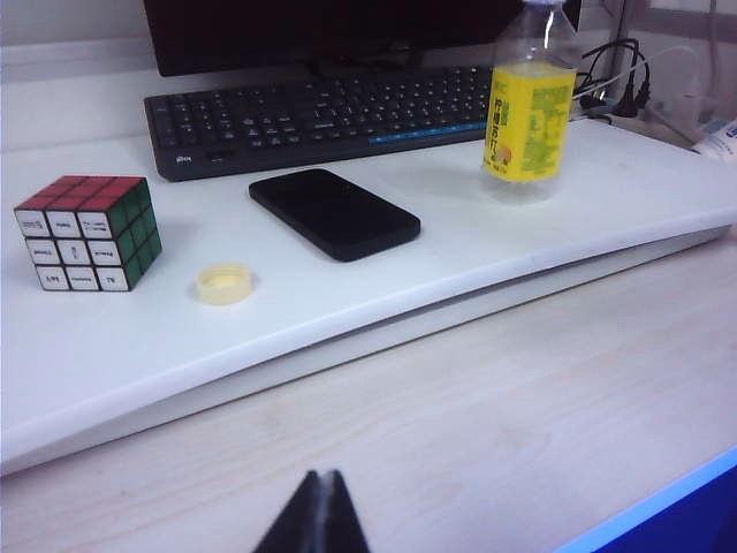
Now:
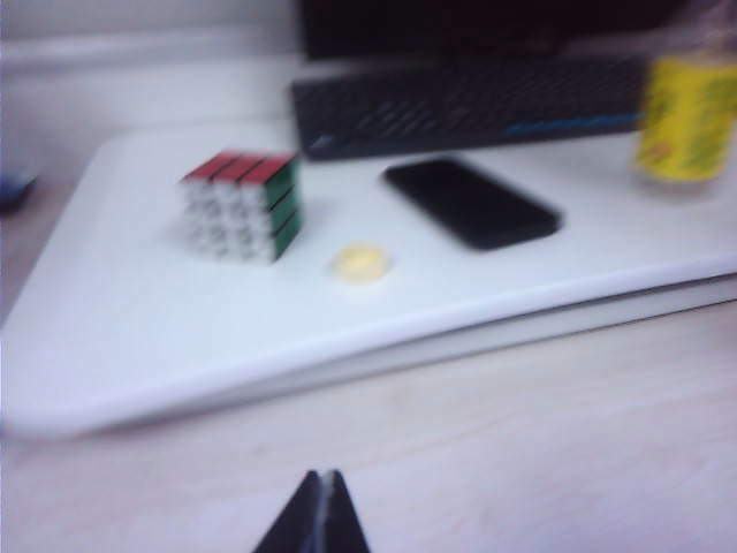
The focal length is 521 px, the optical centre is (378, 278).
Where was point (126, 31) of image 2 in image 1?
out of view
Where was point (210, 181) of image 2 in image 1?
[43, 212]
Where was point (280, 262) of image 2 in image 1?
[136, 289]
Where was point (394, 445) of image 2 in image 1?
[267, 465]
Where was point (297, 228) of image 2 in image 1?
[154, 253]
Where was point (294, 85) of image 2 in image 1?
[150, 101]
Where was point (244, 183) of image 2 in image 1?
[83, 212]
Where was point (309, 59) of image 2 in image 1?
[163, 73]
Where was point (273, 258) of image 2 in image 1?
[126, 287]
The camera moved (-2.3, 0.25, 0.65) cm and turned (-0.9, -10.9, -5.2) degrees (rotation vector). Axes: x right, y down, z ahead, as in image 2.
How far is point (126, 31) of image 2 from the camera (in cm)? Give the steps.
In image 1: out of view, so can't triangulate
Depth by eye ~ 59.5 cm
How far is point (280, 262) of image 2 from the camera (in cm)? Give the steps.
In image 1: (136, 289)
Lens distortion: small
Without the rotation = (136, 289) rotated by (0.9, 10.9, 5.2) degrees = (248, 264)
Shift in x = 248 - 280 = -32 px
Pixels from centre = 248 - 378 = -130 px
Depth = (focal length * move right - pixels from centre * move ahead) / shift = (521 * (-2.3) - (-130) * 0.65) / (-32) = (-1198.3 - (-84.5)) / (-32) = -1113.8 / (-32) = 34.8 cm
